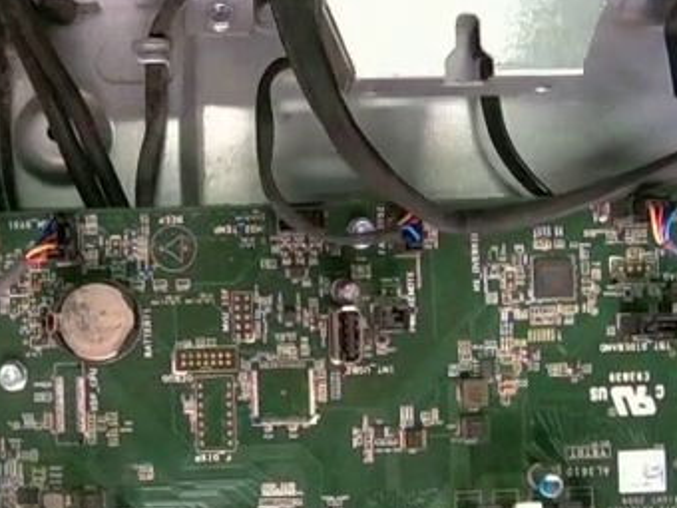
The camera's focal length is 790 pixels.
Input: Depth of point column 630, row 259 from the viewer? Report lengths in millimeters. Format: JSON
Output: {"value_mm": 222}
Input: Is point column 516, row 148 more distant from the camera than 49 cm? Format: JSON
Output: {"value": false}
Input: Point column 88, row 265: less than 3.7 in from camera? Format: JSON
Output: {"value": false}
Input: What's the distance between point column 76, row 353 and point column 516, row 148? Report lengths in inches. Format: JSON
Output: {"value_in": 5.1}
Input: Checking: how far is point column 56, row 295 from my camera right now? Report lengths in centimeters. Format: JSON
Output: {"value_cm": 20.4}
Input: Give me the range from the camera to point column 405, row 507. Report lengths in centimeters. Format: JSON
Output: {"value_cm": 21.0}
